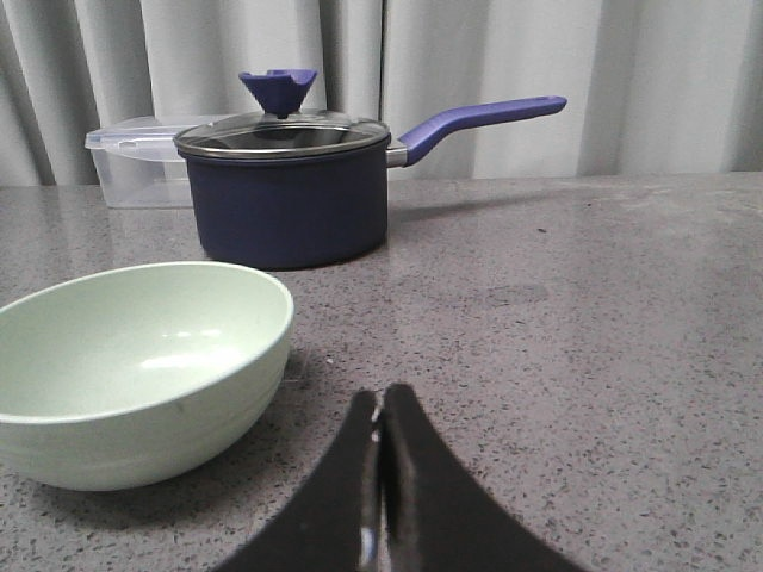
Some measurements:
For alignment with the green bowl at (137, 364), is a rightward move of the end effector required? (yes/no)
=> no
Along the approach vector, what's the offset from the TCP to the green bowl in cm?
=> 16.6
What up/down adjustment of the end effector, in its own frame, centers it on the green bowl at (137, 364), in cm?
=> 7.8 down
